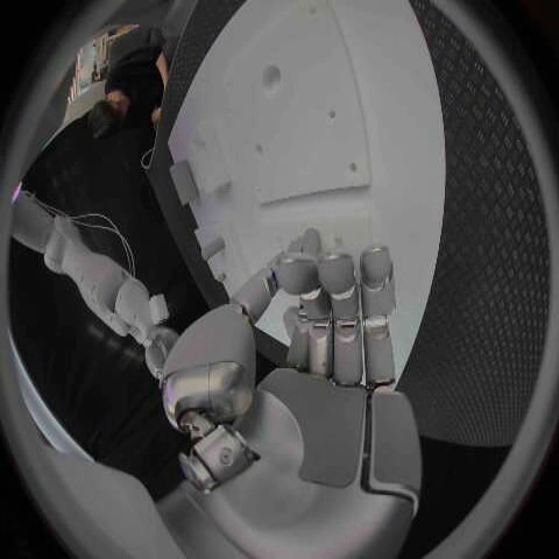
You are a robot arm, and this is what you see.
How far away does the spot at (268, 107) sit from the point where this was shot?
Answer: 9.9 centimetres
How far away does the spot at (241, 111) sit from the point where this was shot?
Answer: 11.6 centimetres
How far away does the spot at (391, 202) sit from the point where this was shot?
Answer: 8.8 centimetres
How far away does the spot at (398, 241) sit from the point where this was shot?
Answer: 9.7 centimetres
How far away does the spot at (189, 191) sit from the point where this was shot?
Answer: 22.6 centimetres
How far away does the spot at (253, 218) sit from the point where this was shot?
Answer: 18.4 centimetres
